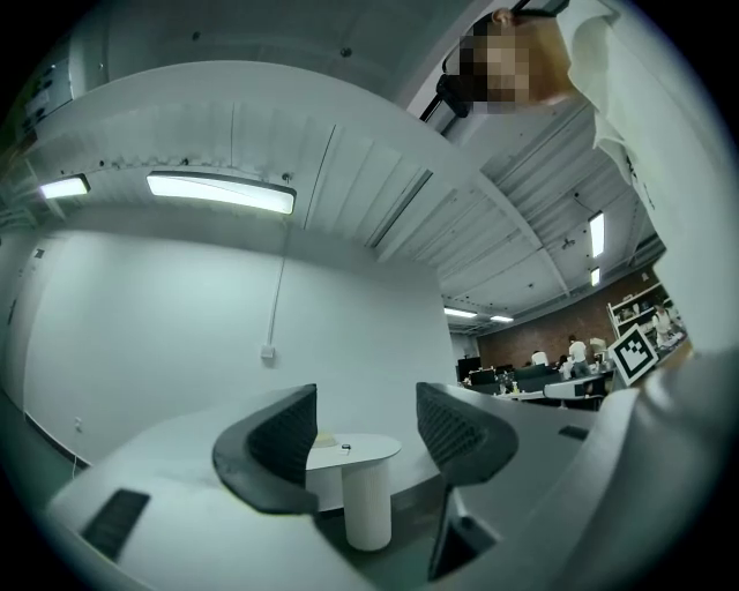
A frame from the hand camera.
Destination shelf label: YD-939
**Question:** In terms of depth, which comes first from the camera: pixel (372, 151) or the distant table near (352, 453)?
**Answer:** The distant table near (352, 453)

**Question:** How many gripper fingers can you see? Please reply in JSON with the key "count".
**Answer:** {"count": 2}

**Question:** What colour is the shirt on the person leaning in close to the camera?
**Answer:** White

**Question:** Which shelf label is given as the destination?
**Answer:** YD-939

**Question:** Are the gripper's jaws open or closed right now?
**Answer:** The gripper is open.

